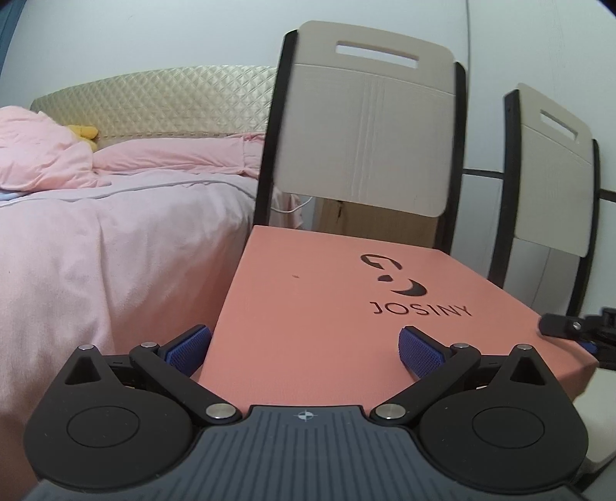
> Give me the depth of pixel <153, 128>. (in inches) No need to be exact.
43
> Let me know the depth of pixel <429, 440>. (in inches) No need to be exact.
2
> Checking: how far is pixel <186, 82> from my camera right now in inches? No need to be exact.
41
